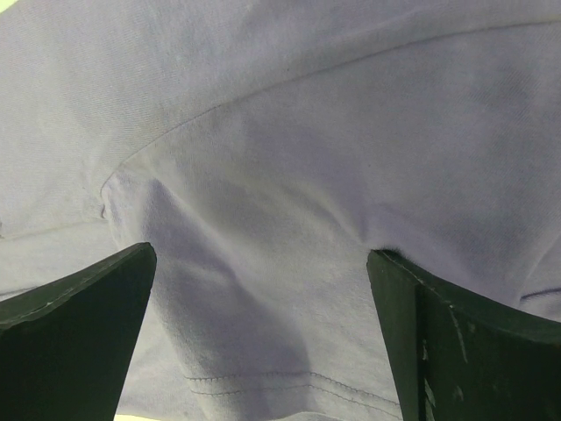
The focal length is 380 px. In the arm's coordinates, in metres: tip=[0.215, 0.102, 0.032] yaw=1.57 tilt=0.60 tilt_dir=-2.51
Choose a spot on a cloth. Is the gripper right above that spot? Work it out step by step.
Cloth: pixel (274, 136)
Where the gripper would land: (275, 239)
Error right in the image ≈ 0.001 m
Error up in the image ≈ 0.044 m
Image right, in the arm's axes = (cos(yaw), sin(yaw)) = (cos(1.57), sin(1.57)) = (0.001, 1.000)
Image up, in the arm's axes = (-sin(yaw), cos(yaw)) = (-1.000, 0.001)
Move = error right · image right + error up · image up = 0.001 · (0.001, 1.000) + 0.044 · (-1.000, 0.001) = (-0.044, 0.001) m
Target = tip + move = (0.215, 0.102) + (-0.044, 0.001) = (0.171, 0.103) m
Distance to move = √((-0.044)² + 0.001²) = 0.044 m
Lined up (within 0.02 m)? 0.044 ≥ 0.02, so no
